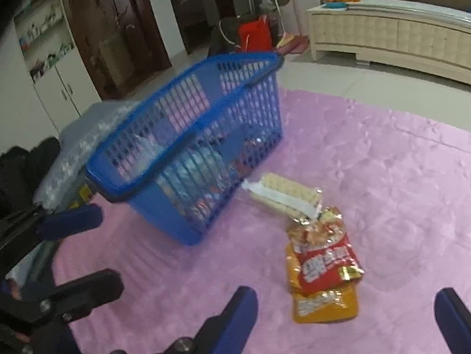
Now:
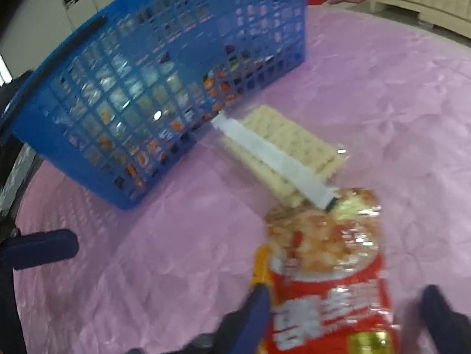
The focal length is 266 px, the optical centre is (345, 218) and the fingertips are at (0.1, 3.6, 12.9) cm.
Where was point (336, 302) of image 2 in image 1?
[329, 255]
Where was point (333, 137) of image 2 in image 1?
[312, 184]
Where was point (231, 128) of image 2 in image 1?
[255, 188]
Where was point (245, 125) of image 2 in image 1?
[263, 185]
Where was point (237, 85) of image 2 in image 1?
[250, 162]
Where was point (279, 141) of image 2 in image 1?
[285, 190]
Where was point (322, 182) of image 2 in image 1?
[312, 206]
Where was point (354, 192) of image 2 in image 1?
[328, 209]
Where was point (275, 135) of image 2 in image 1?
[282, 188]
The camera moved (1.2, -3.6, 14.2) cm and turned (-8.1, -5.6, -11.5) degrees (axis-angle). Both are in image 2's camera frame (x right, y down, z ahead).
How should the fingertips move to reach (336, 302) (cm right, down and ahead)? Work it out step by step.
In image 1: (329, 255)
Lens distortion: small
Corrected for the turn = (329, 255) rotated by (8.1, 5.6, 11.5) degrees = (352, 216)
Parallax in y = 216 - 302 = -86 px
Pixels from centre = 216 - 218 = -2 px
Depth = (focal length · move down - pixels from centre · move ahead) / parallax = (266 · (-3.6) - (-2) · 14.2) / (-86) = (-957.6 - (-28.4)) / (-86) = -929.2 / (-86) = 10.8 cm
Right of the camera = (x - centre x) · depth / focal length = (336 - 345) · 10.8 / 266 = -0.4 cm
Down from the camera = (y - centre y) · depth / focal length = (302 - 218) · 10.8 / 266 = 3.4 cm
Offset = (right, down, depth) - fingertips = (-0.4, 3.4, 10.8) - (0.1, 3.6, 12.9) = (-0.5, -0.2, -2.1) cm
Would closing now pinch that exact spot? yes
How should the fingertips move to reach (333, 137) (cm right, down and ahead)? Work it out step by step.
In image 1: (312, 184)
Lens distortion: small
Corrected for the turn = (312, 184) rotated by (8.1, 5.6, 11.5) degrees = (349, 142)
Parallax in x = 349 - 333 = 16 px
Pixels from centre = 349 - 345 = 4 px
Depth = (focal length · move right - pixels from centre · move ahead) / parallax = (266 · 1.2 - 4 · 14.2) / 16 = (319.2 - 56.8) / 16 = 262.4 / 16 = 16.4 cm
Right of the camera = (x - centre x) · depth / focal length = (333 - 345) · 16.4 / 266 = -0.7 cm
Down from the camera = (y - centre y) · depth / focal length = (137 - 218) · 16.4 / 266 = -5.0 cm
Offset = (right, down, depth) - fingertips = (-0.7, -5.0, 16.4) - (0.1, 3.6, 12.9) = (-0.8, -8.6, 3.5) cm
Would closing now pinch that exact spot? no
